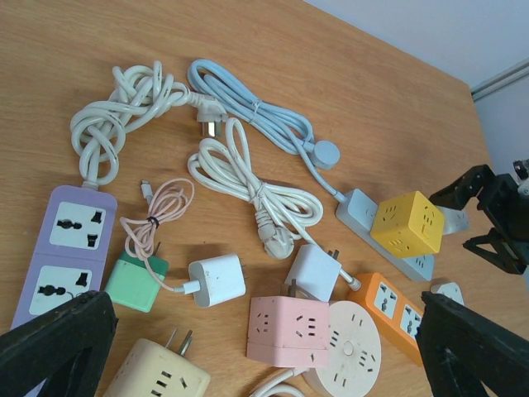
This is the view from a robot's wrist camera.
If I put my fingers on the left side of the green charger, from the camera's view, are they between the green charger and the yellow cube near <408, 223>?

no

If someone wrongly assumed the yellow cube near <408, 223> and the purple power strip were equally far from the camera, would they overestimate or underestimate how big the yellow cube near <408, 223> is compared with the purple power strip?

underestimate

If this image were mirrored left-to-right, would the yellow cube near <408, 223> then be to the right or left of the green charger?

left

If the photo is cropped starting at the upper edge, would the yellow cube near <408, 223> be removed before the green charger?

yes

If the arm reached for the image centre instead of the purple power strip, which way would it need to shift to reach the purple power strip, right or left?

left

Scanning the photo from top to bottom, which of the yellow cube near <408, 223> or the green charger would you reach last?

the green charger

